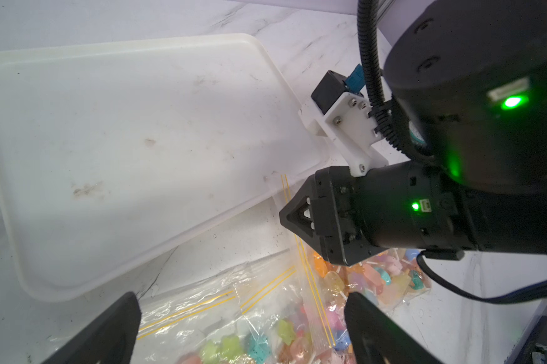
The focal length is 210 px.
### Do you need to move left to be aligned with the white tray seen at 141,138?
yep

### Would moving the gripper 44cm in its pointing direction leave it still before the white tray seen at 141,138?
nope

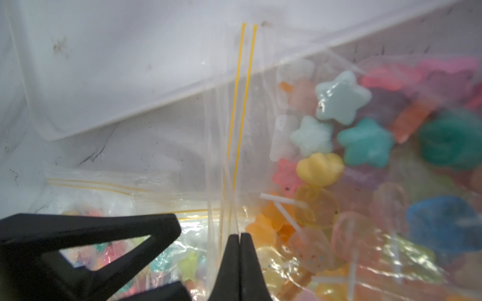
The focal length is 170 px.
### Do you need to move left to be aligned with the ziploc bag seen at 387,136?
nope

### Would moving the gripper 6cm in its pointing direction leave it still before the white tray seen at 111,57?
yep

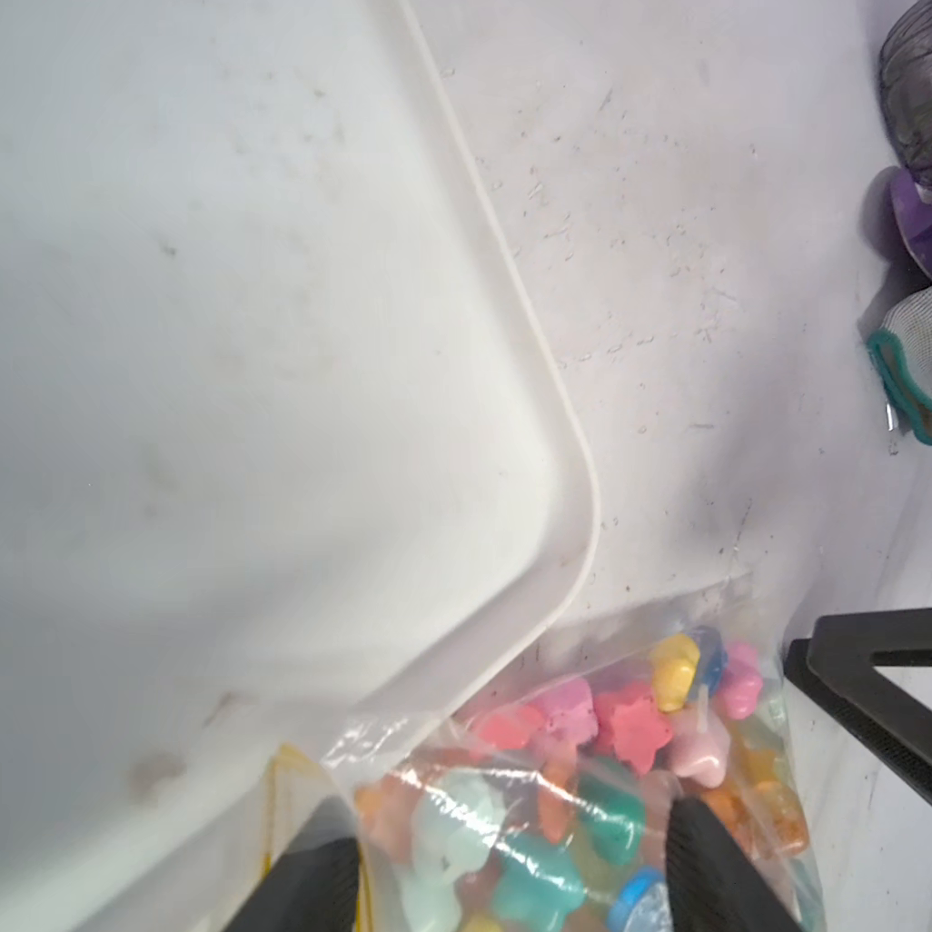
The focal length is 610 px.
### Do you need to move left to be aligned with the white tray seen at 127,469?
yep

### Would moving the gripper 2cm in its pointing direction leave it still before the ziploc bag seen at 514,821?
yep

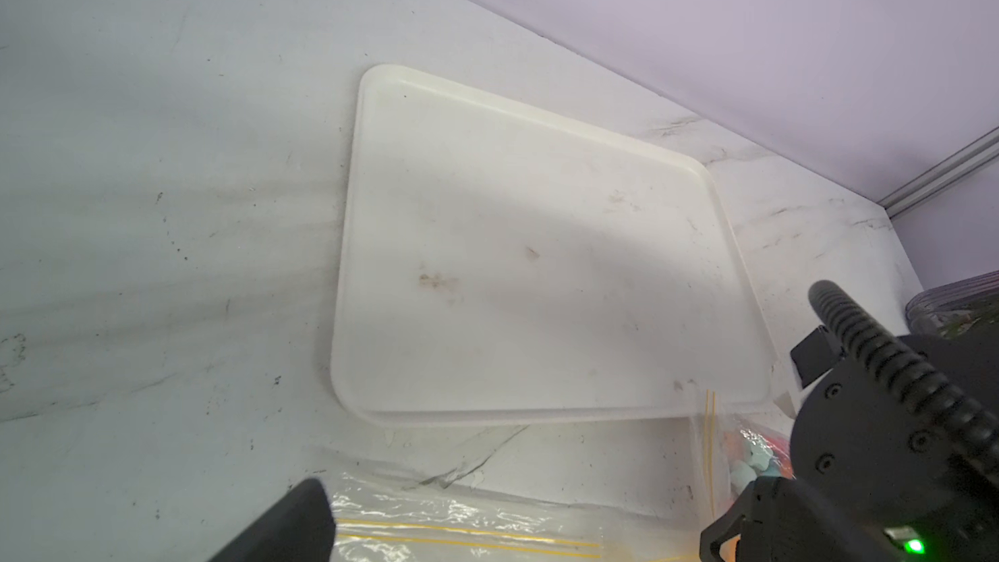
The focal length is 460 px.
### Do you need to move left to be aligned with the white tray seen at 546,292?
yep

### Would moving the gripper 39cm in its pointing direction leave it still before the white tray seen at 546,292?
nope

